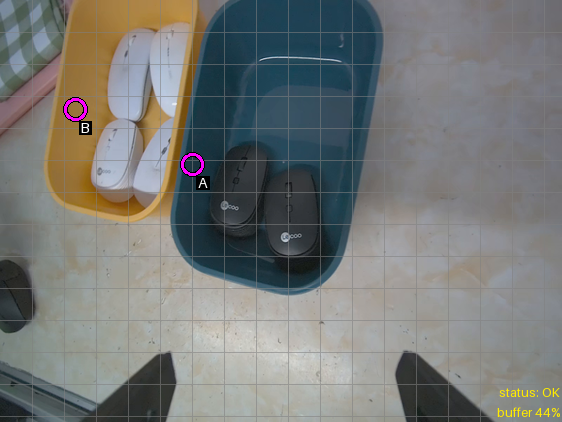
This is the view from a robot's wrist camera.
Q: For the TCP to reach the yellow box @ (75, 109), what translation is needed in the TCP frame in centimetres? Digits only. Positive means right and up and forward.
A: -24.2, 7.5, 22.7
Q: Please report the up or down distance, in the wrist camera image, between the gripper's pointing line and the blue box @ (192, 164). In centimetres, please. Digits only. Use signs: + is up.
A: 3.2
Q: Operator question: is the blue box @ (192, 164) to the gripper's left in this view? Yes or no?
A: Yes
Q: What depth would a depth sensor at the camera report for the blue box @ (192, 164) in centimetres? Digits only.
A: 22.8
